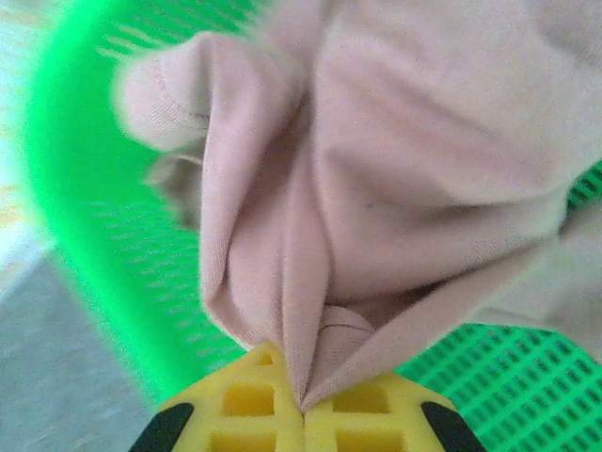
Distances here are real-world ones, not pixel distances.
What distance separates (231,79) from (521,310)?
15.6 cm

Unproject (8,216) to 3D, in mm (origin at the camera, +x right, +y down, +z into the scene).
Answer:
(-221, -5, 271)

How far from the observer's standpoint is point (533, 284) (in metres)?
0.157

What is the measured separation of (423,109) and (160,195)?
141 millimetres

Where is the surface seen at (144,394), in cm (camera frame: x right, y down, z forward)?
(-11.0, 11.8, 25.1)

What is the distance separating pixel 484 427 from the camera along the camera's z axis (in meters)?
0.184

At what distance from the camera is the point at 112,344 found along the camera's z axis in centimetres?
26.2

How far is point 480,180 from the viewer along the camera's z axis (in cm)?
11.2

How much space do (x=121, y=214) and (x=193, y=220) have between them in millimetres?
34

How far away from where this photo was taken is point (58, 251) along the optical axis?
0.152 m

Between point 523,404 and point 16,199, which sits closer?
point 523,404

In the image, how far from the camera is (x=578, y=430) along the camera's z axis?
173mm

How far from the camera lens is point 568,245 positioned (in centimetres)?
15.1

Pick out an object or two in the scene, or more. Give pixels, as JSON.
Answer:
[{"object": "pink t-shirt", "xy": [395, 141]}]

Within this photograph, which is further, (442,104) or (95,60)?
(95,60)

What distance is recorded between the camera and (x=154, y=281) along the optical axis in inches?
6.15

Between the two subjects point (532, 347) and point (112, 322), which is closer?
point (112, 322)

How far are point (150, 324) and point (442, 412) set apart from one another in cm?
11.6
